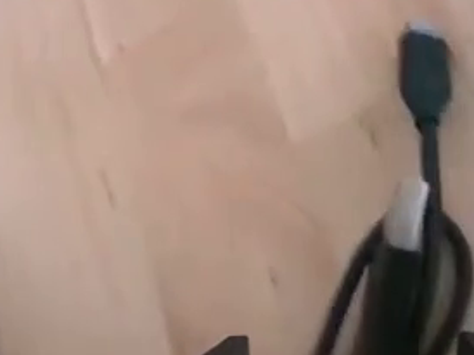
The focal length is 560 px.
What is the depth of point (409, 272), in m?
0.12
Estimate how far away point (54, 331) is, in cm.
15.4
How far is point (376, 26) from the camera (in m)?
0.14
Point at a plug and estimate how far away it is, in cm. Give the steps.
Location: (424, 51)
Edge pixels: (400, 75), (450, 75)
Size in the image = 450 - 400 = 50 px
Actual size ~ 1.1 cm
Depth = focal length * actual size / size in the image = 560 * 1.1 / 50 = 12.3 cm
